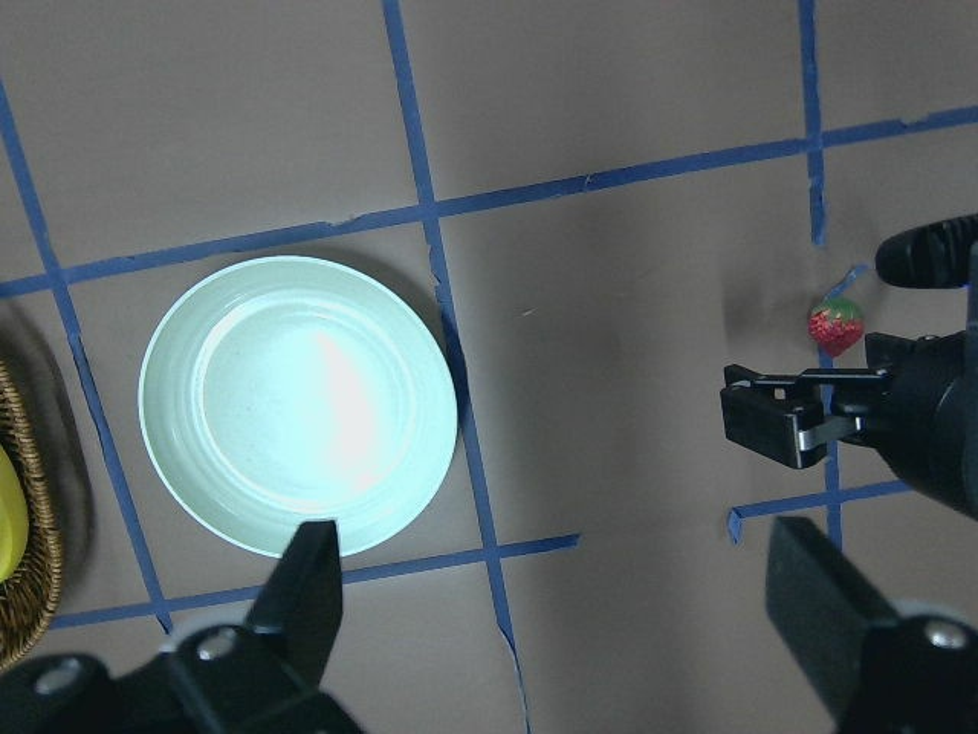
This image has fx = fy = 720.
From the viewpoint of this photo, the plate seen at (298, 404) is 463 mm away.
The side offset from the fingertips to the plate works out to 149 mm to the left.
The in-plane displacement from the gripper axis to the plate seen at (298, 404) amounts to 149 mm to the left and 50 mm down.
